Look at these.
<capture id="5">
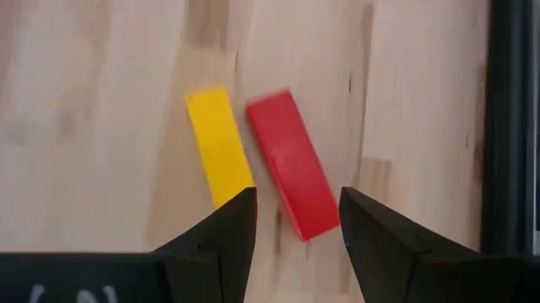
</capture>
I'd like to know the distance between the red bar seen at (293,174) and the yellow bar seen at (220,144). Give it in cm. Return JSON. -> {"value_cm": 4.7}
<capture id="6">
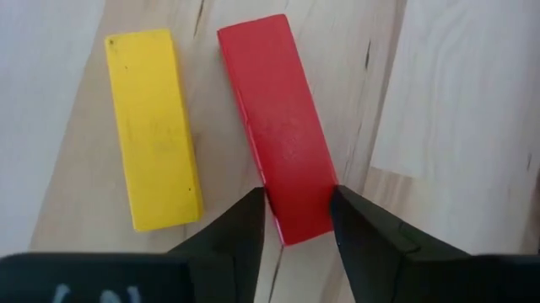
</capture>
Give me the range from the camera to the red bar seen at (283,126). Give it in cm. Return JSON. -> {"value_cm": 9.5}
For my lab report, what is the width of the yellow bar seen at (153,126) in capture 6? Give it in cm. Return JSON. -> {"value_cm": 2.3}
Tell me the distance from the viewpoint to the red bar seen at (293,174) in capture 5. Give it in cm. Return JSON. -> {"value_cm": 16.3}
